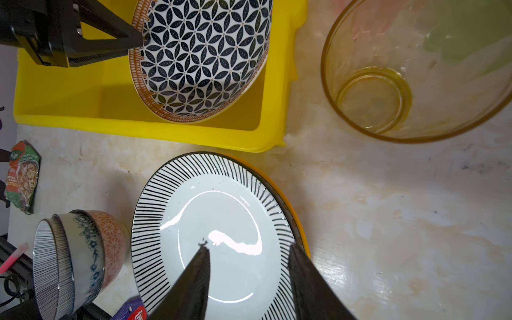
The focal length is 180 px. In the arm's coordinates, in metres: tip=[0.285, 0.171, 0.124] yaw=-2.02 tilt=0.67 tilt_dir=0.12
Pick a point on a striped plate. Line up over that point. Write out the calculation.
Striped plate: at (205, 199)
Where the gripper would land: (283, 213)
Offset right in the picture ~ -0.102 m
Offset up in the picture ~ 0.006 m
Picture right, in the arm's axes = (cos(yaw), sin(yaw)) = (cos(-2.02), sin(-2.02)) = (-0.434, -0.901)
Picture up, in the arm's axes = (-sin(yaw), cos(yaw)) = (0.901, -0.434)
Move = offset right * picture right + offset up * picture up = -0.102 * (-0.434, -0.901) + 0.006 * (0.901, -0.434) = (0.050, 0.089) m
Goal = tip + move = (0.285, 0.171) + (0.050, 0.089) = (0.335, 0.260) m
Length of the move = sqrt(0.050**2 + 0.089**2) = 0.102 m
Lined up to begin with (within 0.02 m)? 0.102 >= 0.02, so no
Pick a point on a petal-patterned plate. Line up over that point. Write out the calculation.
Petal-patterned plate: at (198, 62)
Where the gripper would land: (283, 213)
Offset right in the picture ~ -0.111 m
Offset up in the picture ~ 0.174 m
Picture right, in the arm's axes = (cos(yaw), sin(yaw)) = (cos(-2.02), sin(-2.02)) = (-0.434, -0.901)
Picture up, in the arm's axes = (-sin(yaw), cos(yaw)) = (0.901, -0.434)
Move = offset right * picture right + offset up * picture up = -0.111 * (-0.434, -0.901) + 0.174 * (0.901, -0.434) = (0.205, 0.024) m
Goal = tip + move = (0.285, 0.171) + (0.205, 0.024) = (0.490, 0.195) m
Length of the move = sqrt(0.205**2 + 0.024**2) = 0.206 m
Lined up to begin with (within 0.02 m)? 0.206 >= 0.02, so no
